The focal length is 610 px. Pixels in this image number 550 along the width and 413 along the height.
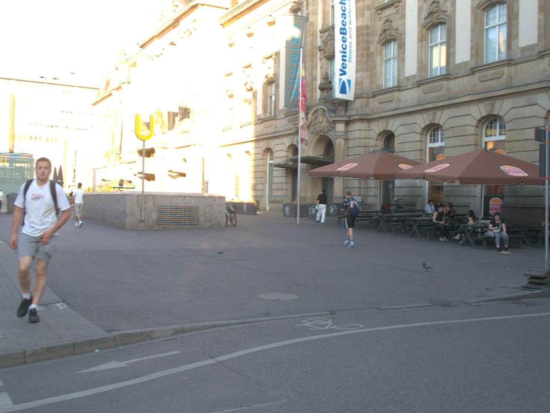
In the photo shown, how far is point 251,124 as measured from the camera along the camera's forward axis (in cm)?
4993

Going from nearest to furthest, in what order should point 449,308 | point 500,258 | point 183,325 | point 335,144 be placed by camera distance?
point 183,325 < point 449,308 < point 500,258 < point 335,144

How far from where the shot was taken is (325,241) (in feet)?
68.6

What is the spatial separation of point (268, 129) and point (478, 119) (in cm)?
2131

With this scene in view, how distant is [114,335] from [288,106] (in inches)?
1389

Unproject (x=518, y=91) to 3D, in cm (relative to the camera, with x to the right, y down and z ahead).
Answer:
(1059, -474, 2625)

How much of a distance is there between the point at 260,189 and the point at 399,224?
21140 mm

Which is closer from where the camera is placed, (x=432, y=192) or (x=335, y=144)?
(x=432, y=192)

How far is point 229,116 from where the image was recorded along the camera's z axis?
54700mm

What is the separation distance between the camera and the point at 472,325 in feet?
26.3

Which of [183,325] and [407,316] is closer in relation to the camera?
[183,325]

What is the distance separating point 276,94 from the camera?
46255mm

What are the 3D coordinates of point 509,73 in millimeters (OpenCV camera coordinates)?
(10437, -5654, 26938)

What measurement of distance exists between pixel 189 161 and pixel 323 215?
28.0m

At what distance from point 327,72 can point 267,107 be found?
901 cm

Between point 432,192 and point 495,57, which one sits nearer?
point 495,57

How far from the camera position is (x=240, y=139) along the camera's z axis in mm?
51288

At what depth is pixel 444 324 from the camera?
792 cm

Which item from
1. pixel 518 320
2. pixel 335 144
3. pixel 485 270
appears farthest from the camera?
pixel 335 144

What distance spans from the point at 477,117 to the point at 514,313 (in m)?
21.1

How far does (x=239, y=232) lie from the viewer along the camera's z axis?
2363 centimetres

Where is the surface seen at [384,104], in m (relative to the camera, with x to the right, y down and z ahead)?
(6.24, -5.54, 34.63)

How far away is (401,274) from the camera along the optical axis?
13.1m
